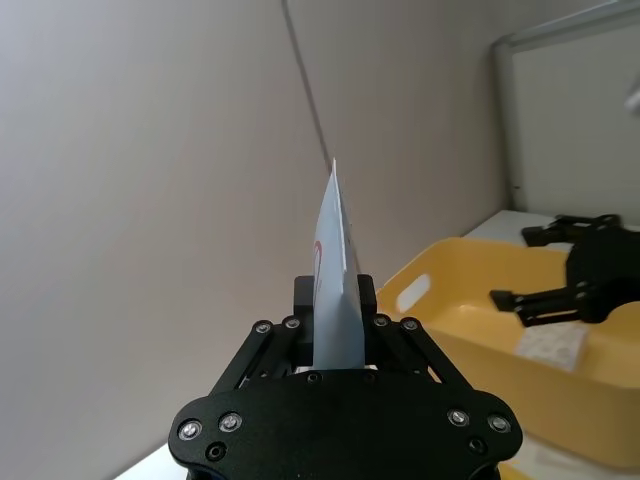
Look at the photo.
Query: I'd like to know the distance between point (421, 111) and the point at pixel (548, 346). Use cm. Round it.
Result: 44 centimetres
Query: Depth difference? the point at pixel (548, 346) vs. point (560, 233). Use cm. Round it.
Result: 22 centimetres
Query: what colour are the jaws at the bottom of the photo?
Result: black
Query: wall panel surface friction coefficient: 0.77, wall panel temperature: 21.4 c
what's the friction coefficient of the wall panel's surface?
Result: it's 0.77
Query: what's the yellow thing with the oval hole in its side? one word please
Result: bin
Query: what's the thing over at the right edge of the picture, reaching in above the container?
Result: it's a black robot gripper with two open fingers.
